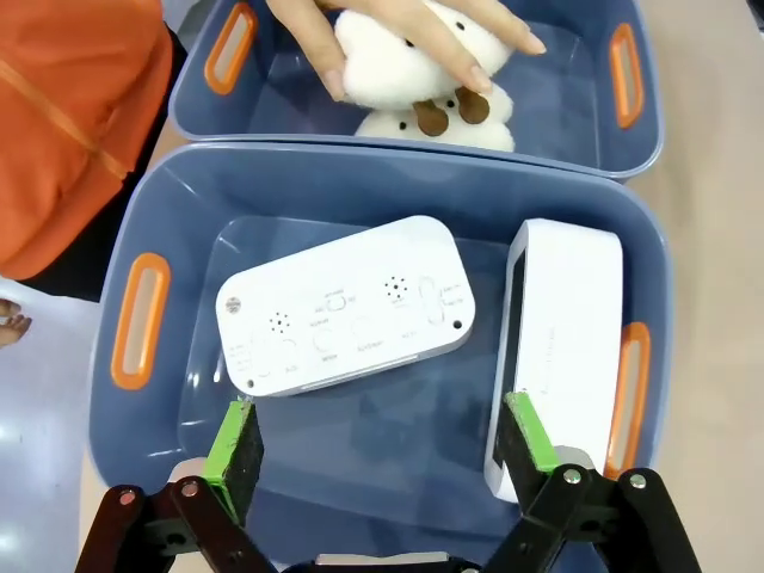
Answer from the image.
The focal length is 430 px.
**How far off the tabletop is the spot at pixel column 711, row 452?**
It's 0 mm up.

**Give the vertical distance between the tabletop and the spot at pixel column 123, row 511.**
Its height is 194 mm.

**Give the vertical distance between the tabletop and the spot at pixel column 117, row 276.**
Its height is 86 mm.

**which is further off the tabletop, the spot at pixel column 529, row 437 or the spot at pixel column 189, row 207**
The spot at pixel column 529, row 437 is higher.

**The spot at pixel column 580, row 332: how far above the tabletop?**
It's 83 mm up.

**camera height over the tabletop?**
The camera is at 273 mm.

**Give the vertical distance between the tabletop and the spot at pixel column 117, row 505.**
Its height is 193 mm.

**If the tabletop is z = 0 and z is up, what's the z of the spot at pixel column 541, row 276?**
Its height is 83 mm.

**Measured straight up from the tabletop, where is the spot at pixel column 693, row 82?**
It's 0 mm up.

